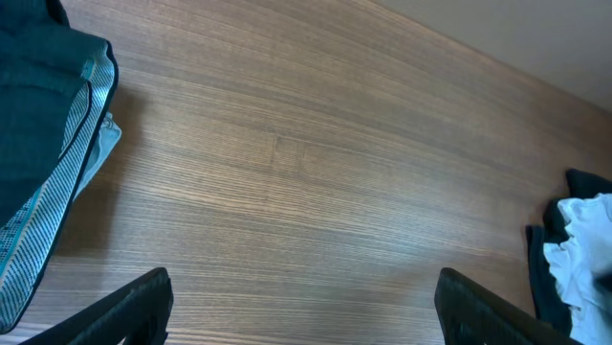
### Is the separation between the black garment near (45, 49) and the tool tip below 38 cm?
Yes

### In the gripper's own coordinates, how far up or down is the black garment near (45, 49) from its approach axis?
Up 5.3 cm

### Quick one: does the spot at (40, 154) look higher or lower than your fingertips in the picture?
Higher

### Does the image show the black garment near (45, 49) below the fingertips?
No

